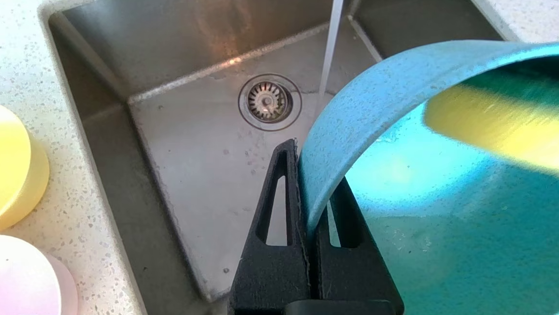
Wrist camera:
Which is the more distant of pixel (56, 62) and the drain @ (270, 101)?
The drain @ (270, 101).

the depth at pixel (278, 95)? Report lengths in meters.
About 0.614 meters.

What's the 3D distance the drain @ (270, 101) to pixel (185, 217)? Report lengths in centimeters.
About 26.5 centimeters.

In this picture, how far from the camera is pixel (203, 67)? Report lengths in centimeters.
About 59.1 centimeters.

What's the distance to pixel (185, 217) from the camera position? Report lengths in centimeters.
About 50.9 centimeters.

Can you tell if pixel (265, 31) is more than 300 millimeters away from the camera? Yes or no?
Yes.

